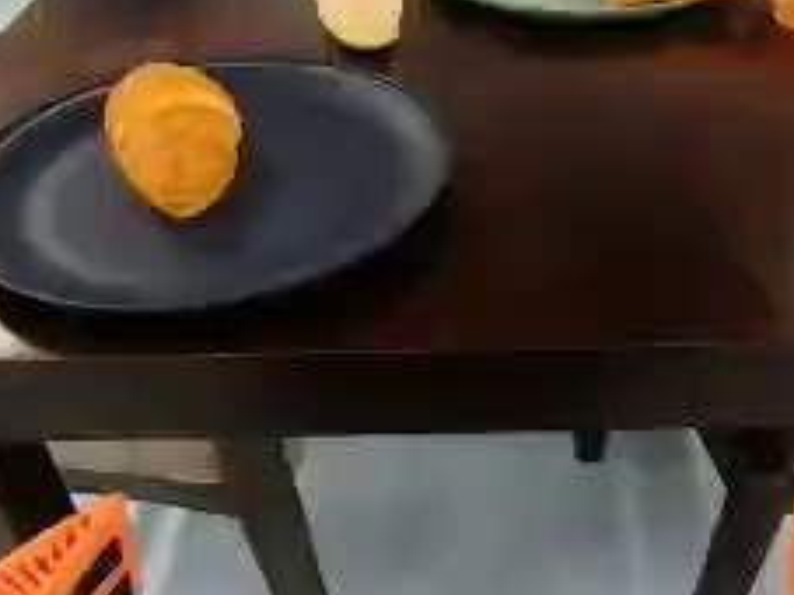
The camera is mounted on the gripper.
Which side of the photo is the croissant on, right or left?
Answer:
left
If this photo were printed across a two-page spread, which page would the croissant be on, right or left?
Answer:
left
